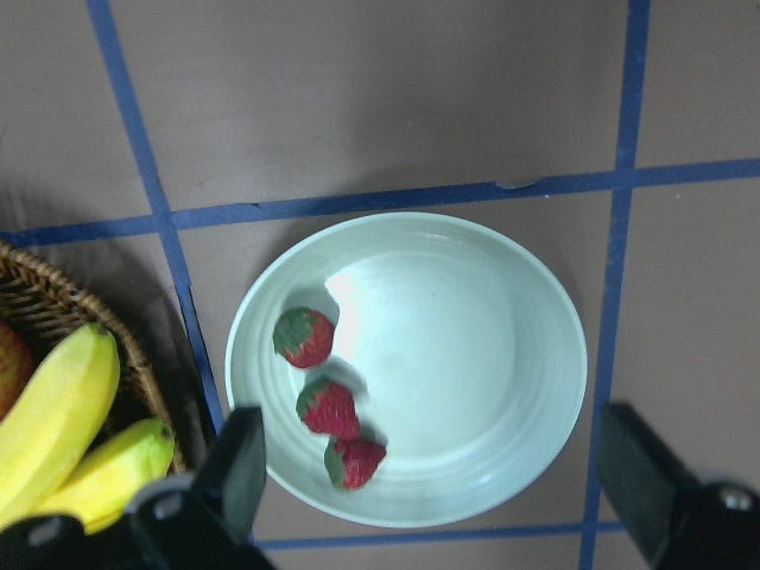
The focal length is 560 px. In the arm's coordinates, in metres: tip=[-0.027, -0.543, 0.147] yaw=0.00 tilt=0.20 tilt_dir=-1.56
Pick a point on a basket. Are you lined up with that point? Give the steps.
Basket: pixel (43, 303)
Where the gripper would land: (416, 252)
Gap right in the image ~ -0.206 m
Gap up in the image ~ -0.028 m
Image right, in the arm's axes = (cos(yaw), sin(yaw)) = (cos(0.00), sin(0.00)) = (1.000, 0.000)
Image up, in the arm's axes = (-sin(yaw), cos(yaw)) = (0.000, 1.000)
Move = gap right * image right + gap up * image up = -0.206 * (1.000, 0.000) + (-0.028) * (0.000, 1.000) = (-0.206, -0.028) m
New position = tip + move = (-0.027, -0.543) + (-0.206, -0.028) = (-0.233, -0.571) m
Distance to move = sqrt((-0.206)**2 + (-0.028)**2) = 0.208 m
Lined up (within 0.02 m)? 0.208 >= 0.02, so no
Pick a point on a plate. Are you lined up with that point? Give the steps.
Plate: pixel (460, 343)
Where the gripper would land: (416, 252)
Gap right in the image ~ 0.025 m
Gap up in the image ~ -0.057 m
Image right, in the arm's axes = (cos(yaw), sin(yaw)) = (cos(0.00), sin(0.00)) = (1.000, 0.000)
Image up, in the arm's axes = (-sin(yaw), cos(yaw)) = (0.000, 1.000)
Move = gap right * image right + gap up * image up = 0.025 * (1.000, 0.000) + (-0.057) * (0.000, 1.000) = (0.025, -0.057) m
New position = tip + move = (-0.027, -0.543) + (0.025, -0.057) = (-0.002, -0.600) m
Distance to move = sqrt(0.025**2 + (-0.057)**2) = 0.062 m
Lined up (within 0.02 m)? 0.062 >= 0.02, so no
